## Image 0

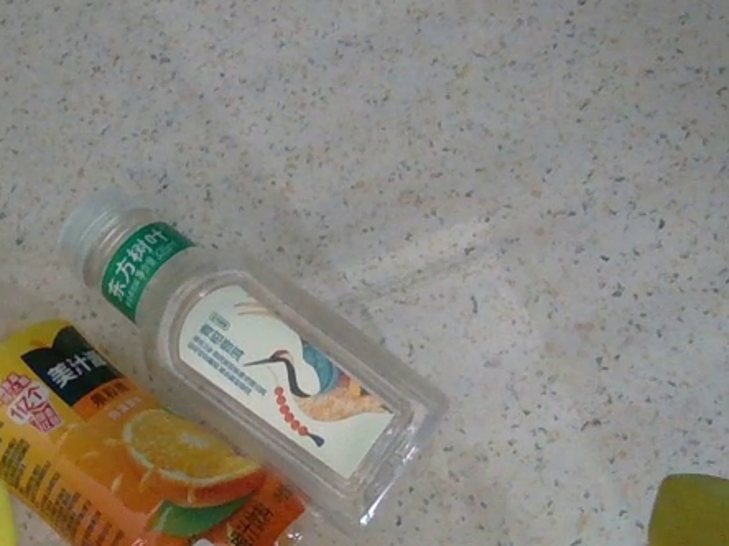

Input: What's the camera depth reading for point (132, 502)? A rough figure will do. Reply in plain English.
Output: The camera is 8 inches from point (132, 502).
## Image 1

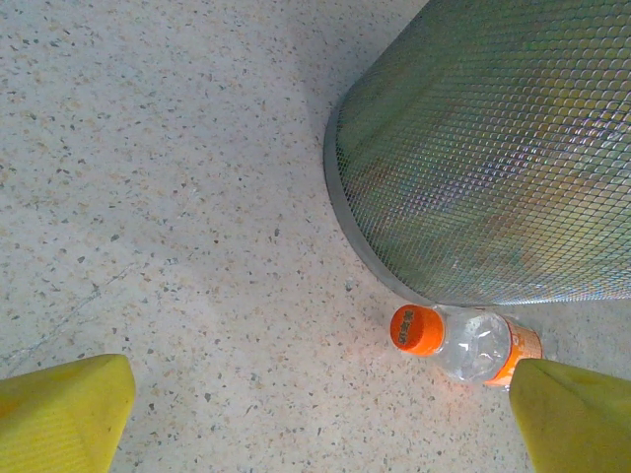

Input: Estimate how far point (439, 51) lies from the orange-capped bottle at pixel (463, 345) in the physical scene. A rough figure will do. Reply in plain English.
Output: Roughly 7 inches.
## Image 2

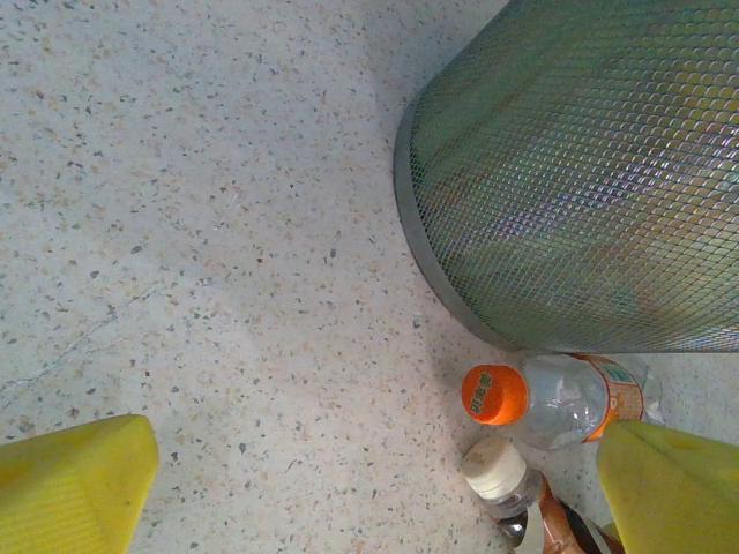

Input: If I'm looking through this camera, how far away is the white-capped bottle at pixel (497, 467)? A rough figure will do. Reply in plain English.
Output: Close to 10 inches.
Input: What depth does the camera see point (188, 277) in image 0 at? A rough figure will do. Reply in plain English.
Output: Close to 9 inches.
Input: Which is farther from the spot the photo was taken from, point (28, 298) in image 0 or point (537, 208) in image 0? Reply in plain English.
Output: The more distant is point (537, 208) in image 0.
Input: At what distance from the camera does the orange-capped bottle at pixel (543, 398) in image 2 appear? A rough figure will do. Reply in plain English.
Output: Around 10 inches.
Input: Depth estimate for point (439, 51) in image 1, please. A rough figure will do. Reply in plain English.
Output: Depth: 8 inches.
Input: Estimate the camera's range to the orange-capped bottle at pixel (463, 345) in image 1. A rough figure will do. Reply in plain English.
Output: 10 inches or so.
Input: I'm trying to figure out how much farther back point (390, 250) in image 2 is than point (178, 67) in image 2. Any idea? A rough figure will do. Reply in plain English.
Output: It's 2 inches farther away.
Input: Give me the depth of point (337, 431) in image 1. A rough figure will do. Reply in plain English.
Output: It's roughly 9 inches from the lens.
